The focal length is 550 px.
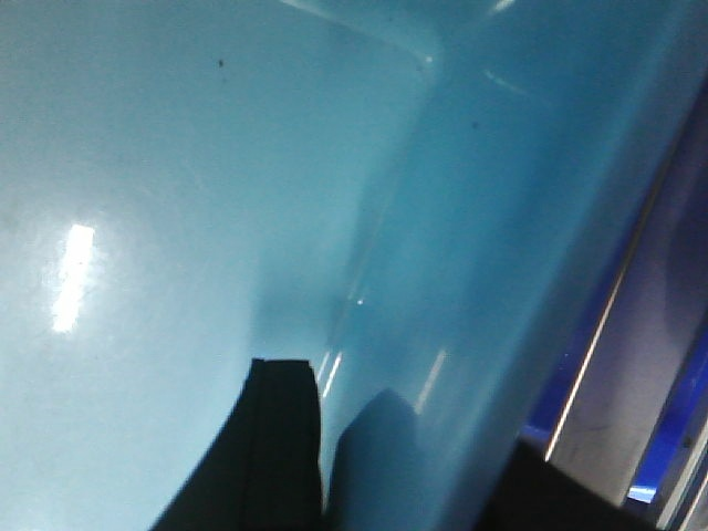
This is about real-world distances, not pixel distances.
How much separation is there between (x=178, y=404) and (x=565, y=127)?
0.11 metres

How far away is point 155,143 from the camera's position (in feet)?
0.40

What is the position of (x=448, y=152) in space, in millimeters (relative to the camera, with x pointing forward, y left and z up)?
(113, -20, 20)

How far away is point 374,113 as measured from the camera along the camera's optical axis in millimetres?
129

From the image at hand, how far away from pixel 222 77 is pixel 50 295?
0.212ft

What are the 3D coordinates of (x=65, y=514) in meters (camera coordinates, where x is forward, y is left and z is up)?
(0.142, 0.074, -0.069)

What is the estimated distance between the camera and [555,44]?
8.5 centimetres

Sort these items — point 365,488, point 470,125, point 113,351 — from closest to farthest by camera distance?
1. point 365,488
2. point 470,125
3. point 113,351

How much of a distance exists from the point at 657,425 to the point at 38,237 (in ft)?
0.64

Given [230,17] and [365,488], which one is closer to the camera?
[365,488]

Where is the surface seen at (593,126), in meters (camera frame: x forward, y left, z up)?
(0.073, -0.032, 0.016)

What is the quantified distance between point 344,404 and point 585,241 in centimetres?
7.3

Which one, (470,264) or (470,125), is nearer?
(470,264)

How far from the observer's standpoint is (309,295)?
5.41 inches

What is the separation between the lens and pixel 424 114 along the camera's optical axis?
0.13 meters

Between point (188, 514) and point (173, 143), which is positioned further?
point (173, 143)

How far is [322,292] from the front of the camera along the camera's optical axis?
13.7cm

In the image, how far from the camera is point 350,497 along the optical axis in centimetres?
9.2

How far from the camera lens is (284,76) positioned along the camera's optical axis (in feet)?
0.40

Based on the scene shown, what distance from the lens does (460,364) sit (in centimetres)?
7.4

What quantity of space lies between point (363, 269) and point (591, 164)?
2.78 inches

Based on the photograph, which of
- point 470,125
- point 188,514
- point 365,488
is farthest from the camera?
point 470,125

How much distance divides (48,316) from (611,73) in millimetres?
126
